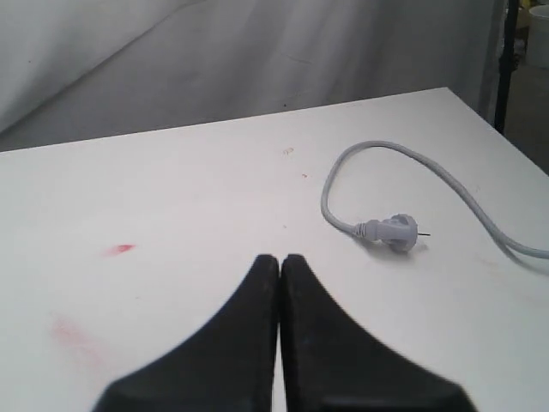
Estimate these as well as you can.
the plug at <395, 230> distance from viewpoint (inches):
14.9
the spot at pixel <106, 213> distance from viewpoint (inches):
20.2
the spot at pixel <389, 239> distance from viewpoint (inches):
15.3
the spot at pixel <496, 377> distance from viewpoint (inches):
11.7
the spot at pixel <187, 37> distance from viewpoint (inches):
35.2
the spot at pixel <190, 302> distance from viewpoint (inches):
15.1
